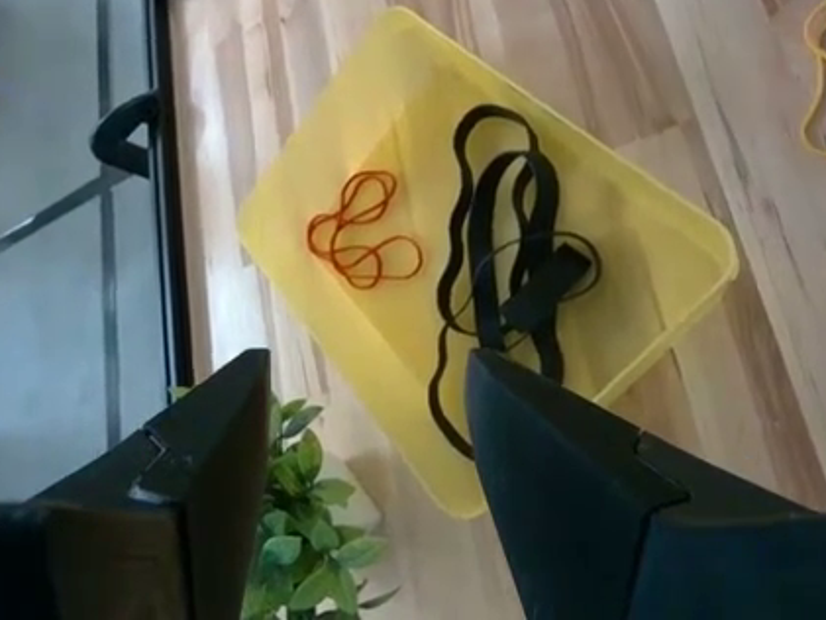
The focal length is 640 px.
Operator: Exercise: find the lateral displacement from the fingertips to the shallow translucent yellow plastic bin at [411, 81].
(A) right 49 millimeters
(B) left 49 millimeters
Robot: A
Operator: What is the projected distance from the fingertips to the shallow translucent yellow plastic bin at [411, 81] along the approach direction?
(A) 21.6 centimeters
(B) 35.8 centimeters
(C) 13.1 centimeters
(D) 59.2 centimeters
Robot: B
